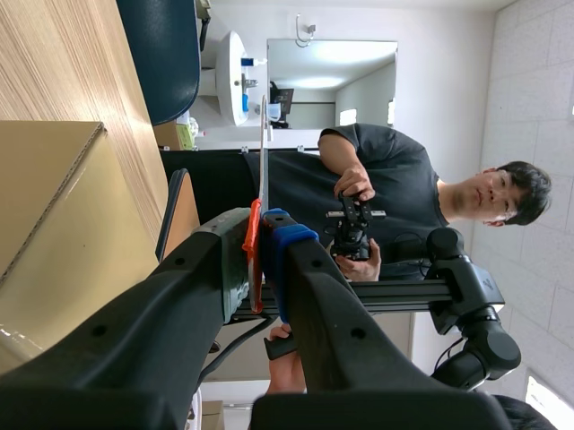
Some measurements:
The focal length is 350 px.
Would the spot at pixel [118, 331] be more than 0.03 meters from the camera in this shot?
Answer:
Yes
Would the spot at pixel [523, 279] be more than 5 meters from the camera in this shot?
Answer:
No
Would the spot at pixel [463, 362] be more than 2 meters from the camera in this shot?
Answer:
No
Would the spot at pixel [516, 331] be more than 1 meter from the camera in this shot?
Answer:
Yes
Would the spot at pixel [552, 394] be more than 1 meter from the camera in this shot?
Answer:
Yes
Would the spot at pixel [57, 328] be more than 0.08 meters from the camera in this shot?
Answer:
Yes
